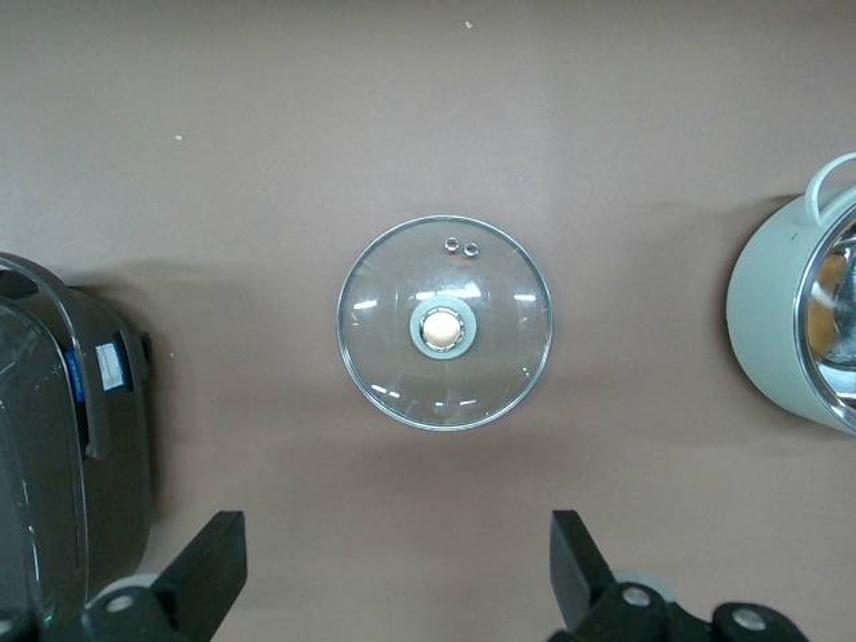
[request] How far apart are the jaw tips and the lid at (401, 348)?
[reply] Approximately 418 mm.
